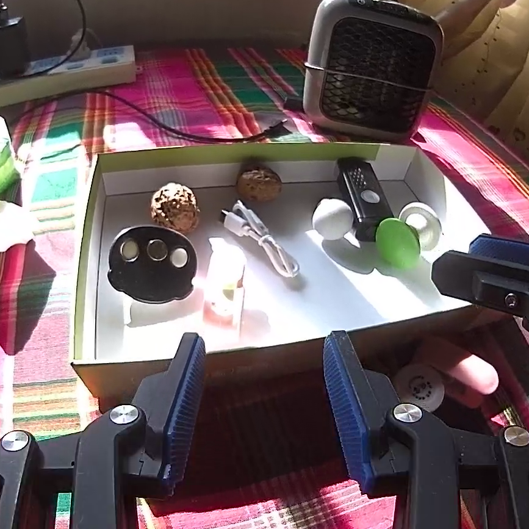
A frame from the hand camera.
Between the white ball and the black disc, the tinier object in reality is the white ball.
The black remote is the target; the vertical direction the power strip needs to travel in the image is down.
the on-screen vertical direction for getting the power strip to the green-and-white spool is down
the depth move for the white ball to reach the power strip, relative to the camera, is farther
